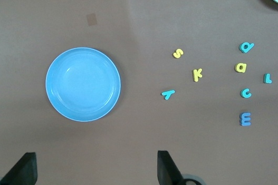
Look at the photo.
Q1. I'm curious how wide the blue plate at (83, 85) is. Use a full sentence.
A1. In reality, the blue plate at (83, 85) is 19.9 cm wide.

Q2. Compute the depth of the blue plate at (83, 85) in camera coordinates. Use a full sentence.
A2. Relative to the camera, the blue plate at (83, 85) sits at a depth of 55.4 cm.

